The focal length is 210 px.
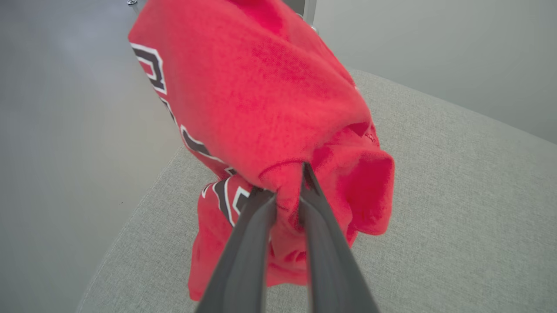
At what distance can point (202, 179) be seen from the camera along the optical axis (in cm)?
25.8

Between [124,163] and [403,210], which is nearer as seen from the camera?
[403,210]

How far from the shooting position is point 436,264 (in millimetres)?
211

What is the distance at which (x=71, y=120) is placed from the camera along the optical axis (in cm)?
72.9

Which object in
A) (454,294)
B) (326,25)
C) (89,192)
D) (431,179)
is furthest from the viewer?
(89,192)

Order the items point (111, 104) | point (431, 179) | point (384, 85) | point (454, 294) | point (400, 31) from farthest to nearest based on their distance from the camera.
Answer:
point (111, 104) > point (400, 31) > point (384, 85) > point (431, 179) > point (454, 294)

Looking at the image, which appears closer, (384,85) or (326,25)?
(384,85)

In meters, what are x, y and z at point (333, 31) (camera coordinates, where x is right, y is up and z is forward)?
(0.149, 0.311, 0.555)

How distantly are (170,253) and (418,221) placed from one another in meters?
0.270

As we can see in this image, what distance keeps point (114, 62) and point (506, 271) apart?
122.5 centimetres

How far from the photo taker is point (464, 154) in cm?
27.2

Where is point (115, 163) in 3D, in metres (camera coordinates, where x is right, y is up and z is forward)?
(-0.513, -0.045, 0.660)

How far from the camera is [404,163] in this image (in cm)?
26.3

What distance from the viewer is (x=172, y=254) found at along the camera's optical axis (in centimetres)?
22.0

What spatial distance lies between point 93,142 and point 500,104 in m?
1.166

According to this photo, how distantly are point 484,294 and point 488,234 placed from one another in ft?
0.207

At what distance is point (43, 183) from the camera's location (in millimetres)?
630

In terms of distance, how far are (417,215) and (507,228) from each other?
0.106 m

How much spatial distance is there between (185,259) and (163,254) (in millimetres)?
25

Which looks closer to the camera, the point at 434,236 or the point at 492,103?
the point at 434,236

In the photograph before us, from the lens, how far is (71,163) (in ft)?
2.165

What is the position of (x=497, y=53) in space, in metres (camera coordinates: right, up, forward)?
(0.446, 0.194, 0.405)

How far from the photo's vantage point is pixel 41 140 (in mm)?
693
